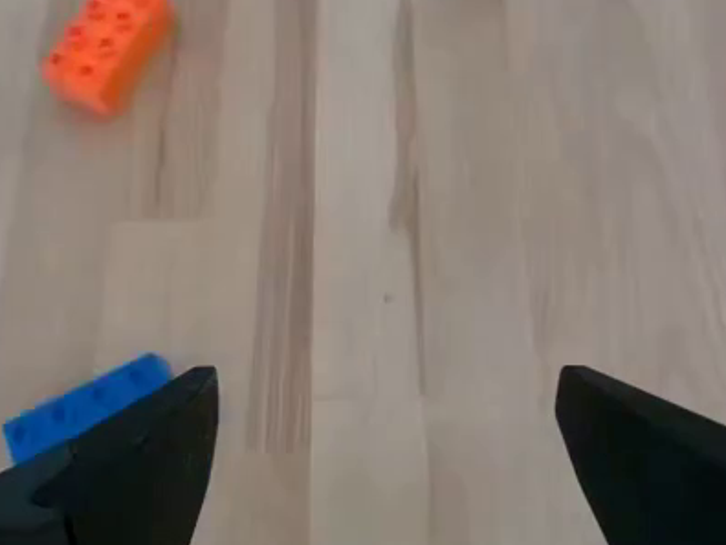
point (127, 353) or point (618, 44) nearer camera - Point (127, 353)
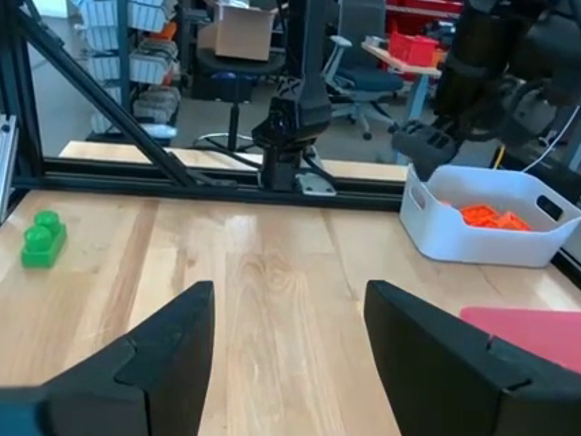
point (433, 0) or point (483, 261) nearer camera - Point (483, 261)
